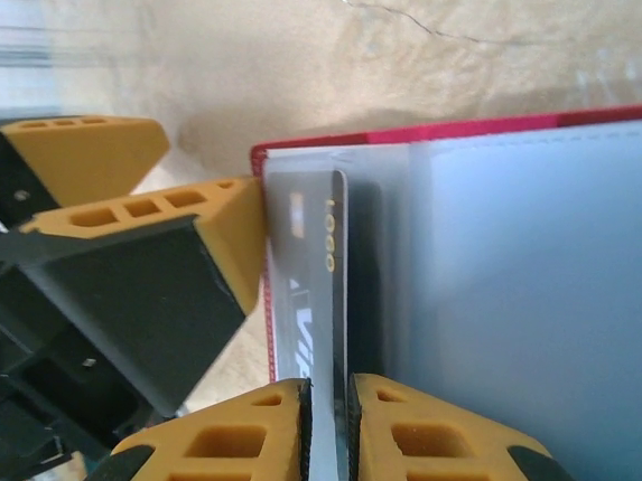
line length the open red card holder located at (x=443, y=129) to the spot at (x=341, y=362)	52 mm.
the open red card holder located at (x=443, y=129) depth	79 mm.
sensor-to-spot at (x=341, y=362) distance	94 mm.
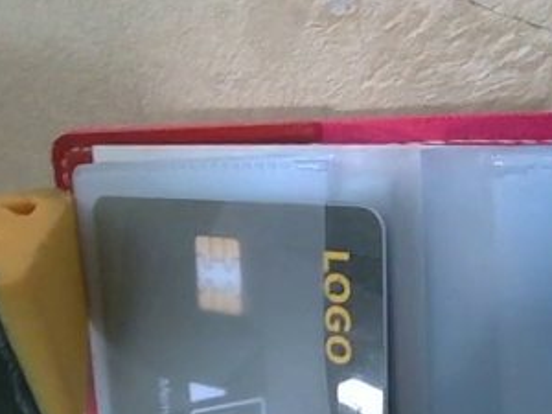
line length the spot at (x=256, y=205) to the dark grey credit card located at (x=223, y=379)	28 mm.
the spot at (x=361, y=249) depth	93 mm.
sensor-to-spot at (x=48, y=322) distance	104 mm.
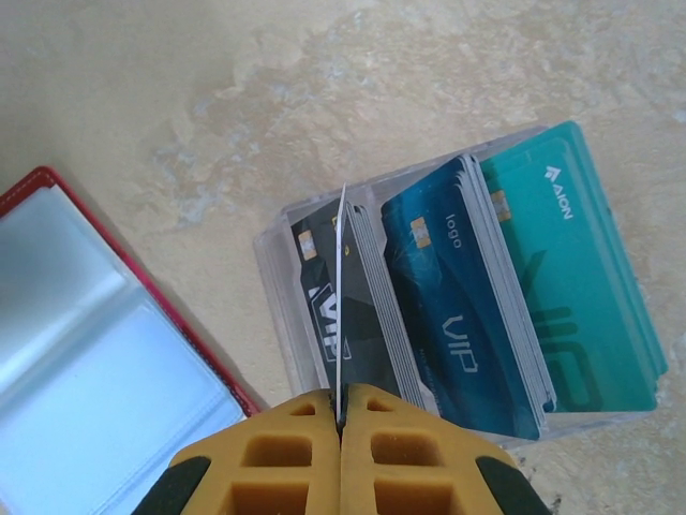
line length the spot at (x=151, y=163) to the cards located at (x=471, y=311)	163 mm.
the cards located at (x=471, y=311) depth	140 mm.
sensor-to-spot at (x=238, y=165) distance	206 mm.
